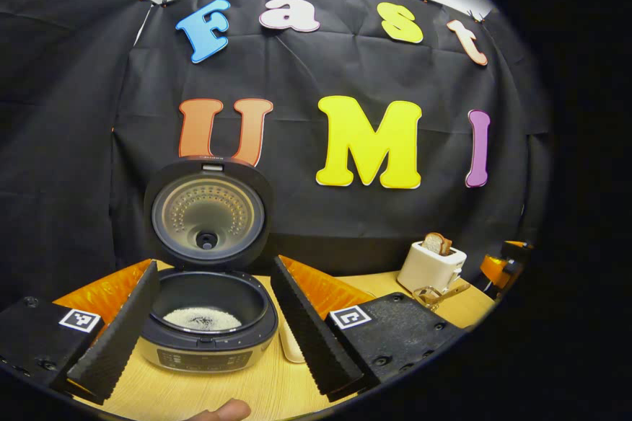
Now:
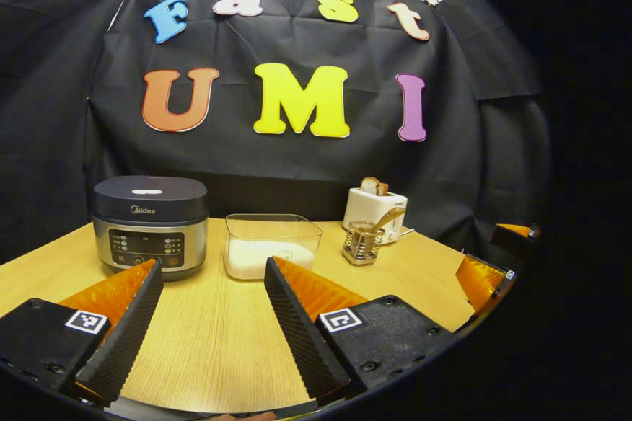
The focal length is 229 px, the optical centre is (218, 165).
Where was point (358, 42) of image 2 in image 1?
[427, 68]
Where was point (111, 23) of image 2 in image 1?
[137, 36]
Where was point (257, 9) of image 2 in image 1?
[313, 23]
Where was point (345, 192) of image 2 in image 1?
[407, 248]
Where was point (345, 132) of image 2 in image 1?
[416, 182]
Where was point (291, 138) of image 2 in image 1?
[357, 191]
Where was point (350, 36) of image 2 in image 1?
[419, 61]
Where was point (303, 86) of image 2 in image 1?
[374, 126]
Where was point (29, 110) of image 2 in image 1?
[43, 144]
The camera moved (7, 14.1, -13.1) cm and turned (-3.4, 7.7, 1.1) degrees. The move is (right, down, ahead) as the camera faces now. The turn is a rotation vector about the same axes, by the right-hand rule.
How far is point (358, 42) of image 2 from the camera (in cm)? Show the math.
Match in image 1: (427, 68)
Lens distortion: too large to triangulate
Depth ≈ 61.7 cm
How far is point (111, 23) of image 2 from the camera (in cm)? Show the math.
Match in image 1: (137, 36)
Lens distortion: too large to triangulate
Depth ≈ 89.0 cm
